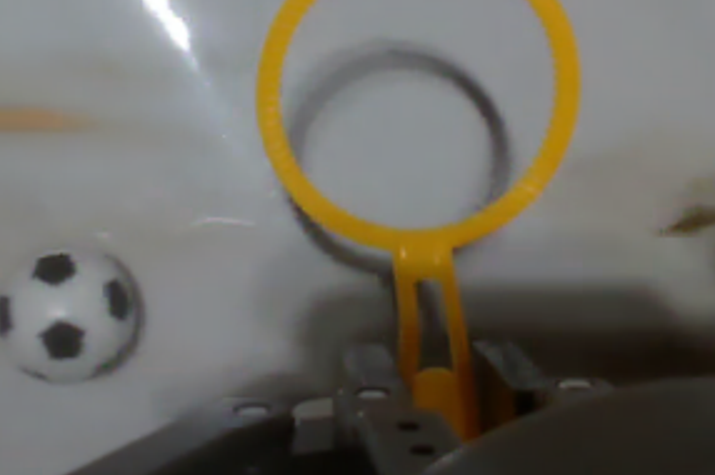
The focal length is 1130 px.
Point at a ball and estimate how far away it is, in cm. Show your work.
Pixel: (68, 311)
Endpoints: (68, 253), (68, 381)
Apparent size = 381 - 253 = 128 px
True size: about 3.1 cm
Depth = focal length * true size / apparent size = 1130 * 3.1 / 128 = 27.4 cm
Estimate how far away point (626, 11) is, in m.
0.31
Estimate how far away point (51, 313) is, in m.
0.27
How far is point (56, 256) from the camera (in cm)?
28.1
